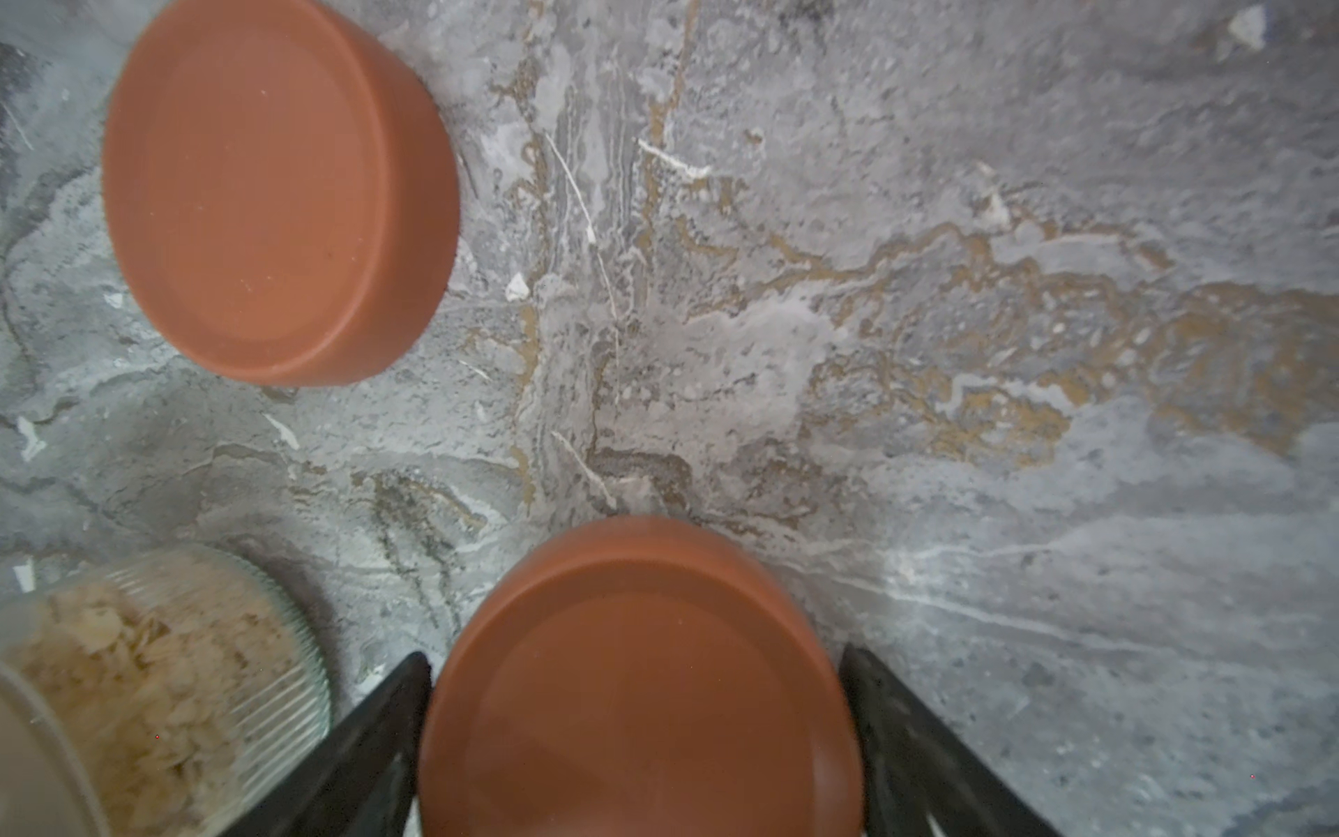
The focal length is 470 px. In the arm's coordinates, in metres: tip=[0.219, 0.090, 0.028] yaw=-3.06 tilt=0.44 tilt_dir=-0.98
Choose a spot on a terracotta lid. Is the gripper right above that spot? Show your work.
Terracotta lid: at (638, 711)
Going straight down, the gripper lands at: (645, 679)
Gap right in the image ≈ 0.002 m
Gap up in the image ≈ 0.004 m
Image right, in the arm's axes = (cos(yaw), sin(yaw)) = (cos(-3.06), sin(-3.06)) = (-0.997, -0.082)
Image up, in the arm's axes = (-sin(yaw), cos(yaw)) = (0.082, -0.997)
Move = gap right × image right + gap up × image up = 0.002 × (-0.997, -0.082) + 0.004 × (0.082, -0.997) = (-0.002, -0.004) m
Goal = tip + move = (0.219, 0.090) + (-0.002, -0.004) = (0.217, 0.086) m
Length of the move = √((-0.002)² + (-0.004)²) = 0.004 m
Lined up (within 0.02 m)? 0.004 < 0.02, so yes
